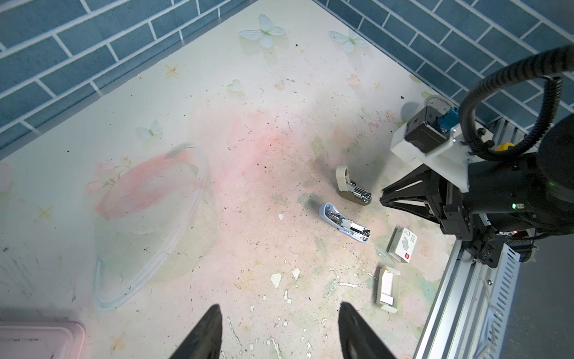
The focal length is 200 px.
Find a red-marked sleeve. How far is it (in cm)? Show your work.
Position in the image: (401, 244)
Opposite edges: (397, 258), (408, 229)
Size in the image = sqrt((408 - 397)^2 + (258 - 229)^2) = 31 px
Real size: about 5.7 cm
Depth = focal length * real size / size in the image = 200 * 5.7 / 31 = 36.8 cm
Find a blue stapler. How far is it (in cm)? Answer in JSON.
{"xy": [345, 225], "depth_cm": 36.5}
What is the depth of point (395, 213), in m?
0.408
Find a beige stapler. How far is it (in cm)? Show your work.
Position in the image: (352, 186)
Opposite edges: (335, 171), (364, 205)
Size in the image = sqrt((364 - 335)^2 + (205 - 171)^2) = 45 px
Real size: about 8.9 cm
Depth = focal length * real size / size in the image = 200 * 8.9 / 45 = 39.6 cm
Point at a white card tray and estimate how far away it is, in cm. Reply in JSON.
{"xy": [387, 289], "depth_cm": 35.3}
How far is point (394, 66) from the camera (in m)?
0.552
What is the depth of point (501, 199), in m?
0.201
